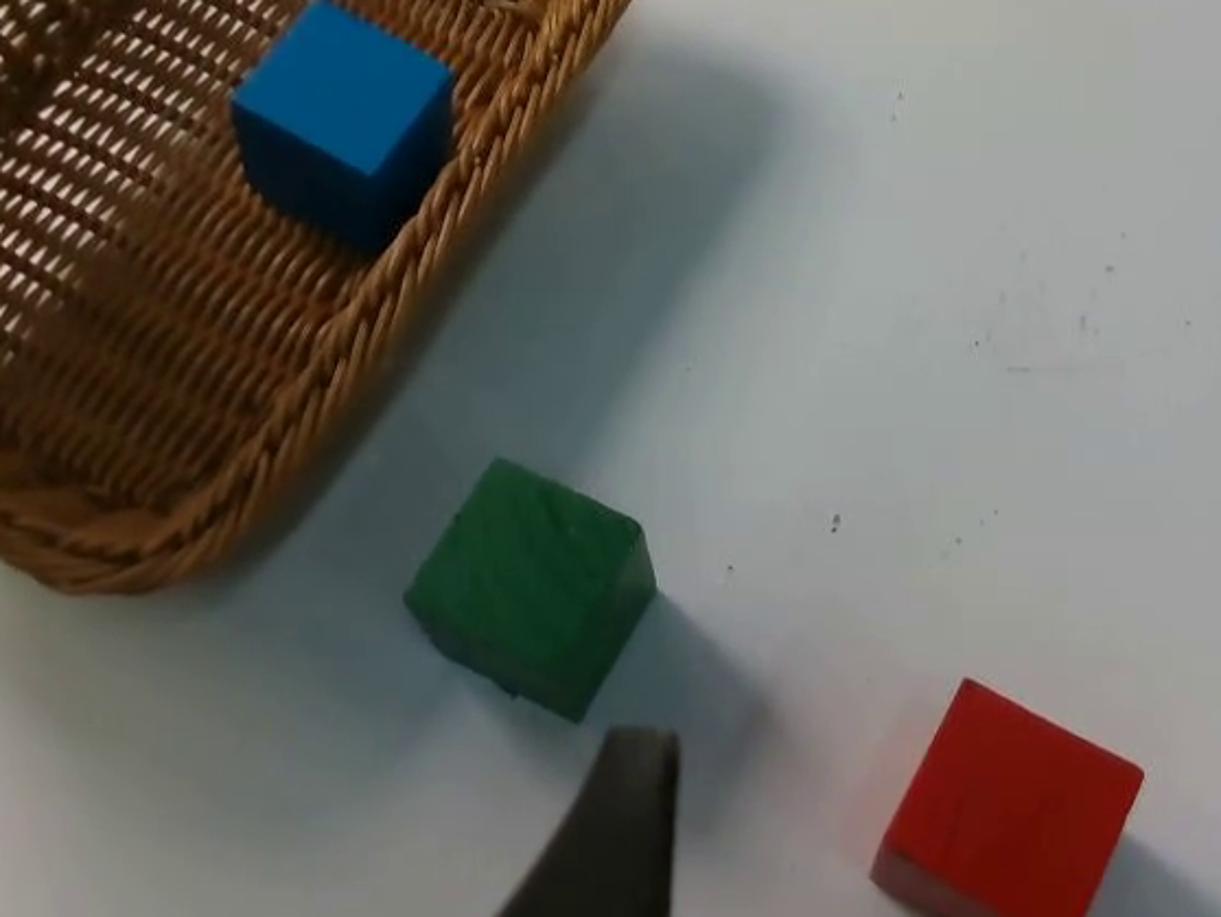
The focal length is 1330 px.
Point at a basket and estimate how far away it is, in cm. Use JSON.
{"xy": [180, 340], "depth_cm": 45.1}
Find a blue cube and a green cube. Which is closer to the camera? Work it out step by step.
Blue cube: at (344, 117), depth ~ 42.2 cm
Green cube: at (535, 592), depth ~ 36.0 cm
Depths: 36.0 < 42.2
Closer to the camera: green cube
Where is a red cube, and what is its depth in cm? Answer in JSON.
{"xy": [1001, 839], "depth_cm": 32.4}
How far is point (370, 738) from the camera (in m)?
0.395
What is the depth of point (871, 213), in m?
0.472
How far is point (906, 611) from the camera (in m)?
0.404
